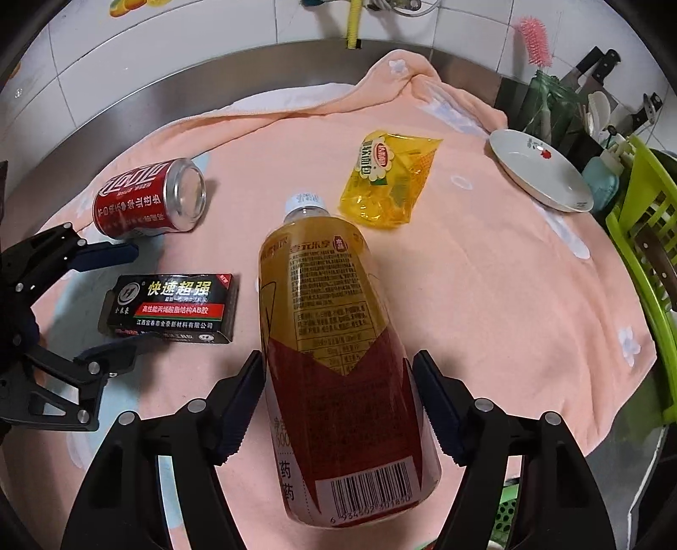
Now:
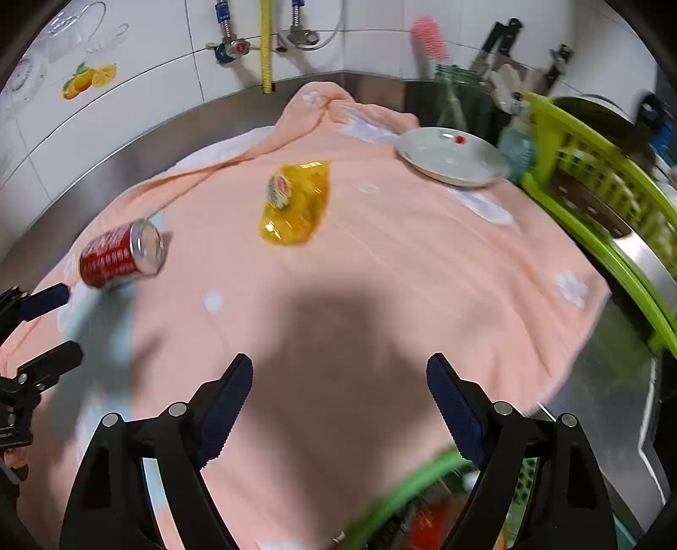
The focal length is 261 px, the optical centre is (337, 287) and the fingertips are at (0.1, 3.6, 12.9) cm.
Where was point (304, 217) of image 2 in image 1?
[394, 198]
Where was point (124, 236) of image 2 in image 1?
[156, 177]
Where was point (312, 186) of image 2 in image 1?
[410, 164]
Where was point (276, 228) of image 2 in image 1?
[362, 203]
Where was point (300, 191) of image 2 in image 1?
[400, 166]
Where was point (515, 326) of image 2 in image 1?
[583, 378]
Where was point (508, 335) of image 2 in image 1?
[578, 386]
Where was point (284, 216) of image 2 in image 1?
[373, 191]
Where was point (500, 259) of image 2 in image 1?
[582, 302]
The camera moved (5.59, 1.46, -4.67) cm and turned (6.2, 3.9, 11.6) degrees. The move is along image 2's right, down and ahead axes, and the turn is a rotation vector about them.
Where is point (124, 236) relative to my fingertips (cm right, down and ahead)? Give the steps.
Same point in image 1: (156, 177)
Lens distortion: too large to triangulate
Depth ~ 19.9 cm
Right of the camera ~ -22.2 cm
Down from the camera ~ -5.3 cm
From the fingertips = (right, down, depth) - fingertips = (-22.2, -5.3, 19.9) - (0.1, 3.6, 12.9) = (-22.3, -8.9, 7.0) cm
Would closing now pinch that exact spot? no
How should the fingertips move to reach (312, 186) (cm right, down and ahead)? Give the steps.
Same point in image 1: (410, 164)
Lens distortion: too large to triangulate
Depth ~ 25.1 cm
Right of the camera ~ -2.6 cm
Down from the camera ~ -10.3 cm
From the fingertips = (right, down, depth) - fingertips = (-2.6, -10.3, 25.1) - (0.1, 3.6, 12.9) = (-2.7, -13.9, 12.2) cm
Would closing now pinch that exact spot? no
